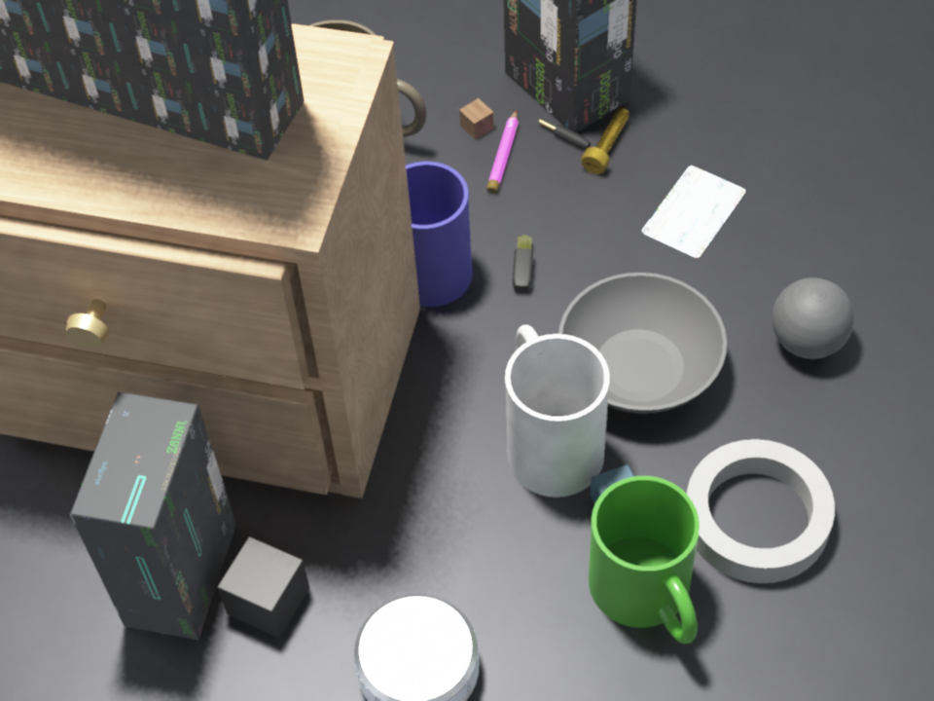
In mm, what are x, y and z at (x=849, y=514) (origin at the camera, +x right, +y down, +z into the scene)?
(282, 121, 1198)

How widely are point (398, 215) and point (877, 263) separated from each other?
41.4 cm

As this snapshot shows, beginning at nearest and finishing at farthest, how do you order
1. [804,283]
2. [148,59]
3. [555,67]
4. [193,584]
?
[148,59], [193,584], [804,283], [555,67]

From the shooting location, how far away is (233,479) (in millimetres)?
1233

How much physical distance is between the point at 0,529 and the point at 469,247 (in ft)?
1.38

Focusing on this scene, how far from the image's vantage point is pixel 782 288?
4.321 feet

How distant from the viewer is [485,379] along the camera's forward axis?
1277mm

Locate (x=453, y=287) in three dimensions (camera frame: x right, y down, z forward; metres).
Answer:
(-0.011, -0.050, 1.308)

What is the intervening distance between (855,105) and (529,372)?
1.452ft

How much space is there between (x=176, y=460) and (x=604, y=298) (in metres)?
0.39

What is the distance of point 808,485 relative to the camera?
1185 millimetres

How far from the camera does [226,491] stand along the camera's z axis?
4.027 ft

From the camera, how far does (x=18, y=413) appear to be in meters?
1.21

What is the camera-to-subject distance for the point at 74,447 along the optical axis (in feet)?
4.05

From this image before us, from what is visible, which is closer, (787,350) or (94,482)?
(94,482)

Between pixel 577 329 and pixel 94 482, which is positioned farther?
pixel 577 329

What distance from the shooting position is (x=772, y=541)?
1.19 metres
